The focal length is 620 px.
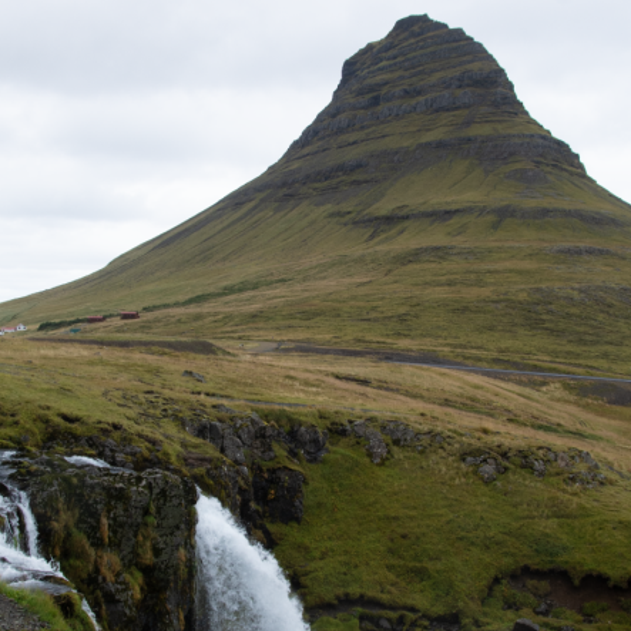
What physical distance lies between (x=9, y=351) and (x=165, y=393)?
18766 millimetres

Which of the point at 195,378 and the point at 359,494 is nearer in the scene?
the point at 359,494

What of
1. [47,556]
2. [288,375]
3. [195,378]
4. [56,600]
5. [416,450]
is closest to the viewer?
[56,600]

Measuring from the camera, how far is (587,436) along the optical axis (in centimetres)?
5935

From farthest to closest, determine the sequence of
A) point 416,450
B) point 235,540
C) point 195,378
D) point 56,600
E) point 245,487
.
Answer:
1. point 195,378
2. point 416,450
3. point 245,487
4. point 235,540
5. point 56,600

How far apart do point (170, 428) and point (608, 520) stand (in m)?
24.4

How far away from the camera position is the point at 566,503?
1422 inches

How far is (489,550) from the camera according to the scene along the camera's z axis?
1315 inches

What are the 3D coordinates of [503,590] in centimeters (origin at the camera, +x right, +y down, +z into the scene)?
(948, 1393, 3137)

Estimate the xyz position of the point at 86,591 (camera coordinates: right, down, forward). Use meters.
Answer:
(-7.52, 9.08, 19.90)

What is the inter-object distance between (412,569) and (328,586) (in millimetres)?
4718

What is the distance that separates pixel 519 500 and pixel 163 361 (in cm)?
3443

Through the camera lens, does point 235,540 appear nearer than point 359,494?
Yes

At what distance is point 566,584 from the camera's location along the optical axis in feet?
103

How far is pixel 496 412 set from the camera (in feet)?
203

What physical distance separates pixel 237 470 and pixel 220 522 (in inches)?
229

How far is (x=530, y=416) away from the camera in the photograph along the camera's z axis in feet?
207

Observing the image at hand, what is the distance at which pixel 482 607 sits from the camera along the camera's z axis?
1196 inches

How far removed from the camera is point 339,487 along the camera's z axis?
37.9m

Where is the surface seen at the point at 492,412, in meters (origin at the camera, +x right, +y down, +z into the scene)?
(17.39, 9.66, 61.78)

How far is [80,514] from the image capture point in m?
21.0

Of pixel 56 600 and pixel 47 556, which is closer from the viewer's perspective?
pixel 56 600

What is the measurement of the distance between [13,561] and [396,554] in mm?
21852
